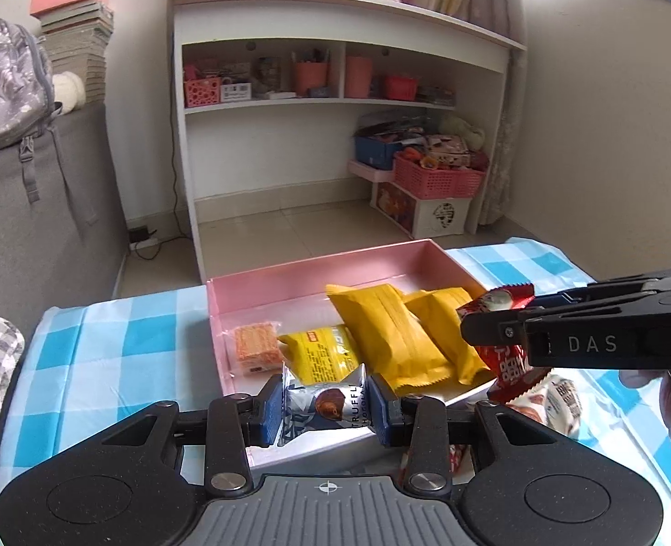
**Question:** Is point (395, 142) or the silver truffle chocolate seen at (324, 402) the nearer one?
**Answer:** The silver truffle chocolate seen at (324, 402)

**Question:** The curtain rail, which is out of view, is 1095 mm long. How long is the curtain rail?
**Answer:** The curtain rail is 1095 mm long.

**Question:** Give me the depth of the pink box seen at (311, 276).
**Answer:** About 34.9 centimeters

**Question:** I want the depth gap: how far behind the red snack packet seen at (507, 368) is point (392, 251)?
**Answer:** About 21.2 centimeters

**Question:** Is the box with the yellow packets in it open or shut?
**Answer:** The box is open at the top.

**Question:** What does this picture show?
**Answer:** A black gripper holds a small wrapped sweet in front of a pink box of snacks on a blue and white checked cloth, while another black gripper on the right holds a red packet.

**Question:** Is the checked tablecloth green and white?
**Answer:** No, it's blue and white.

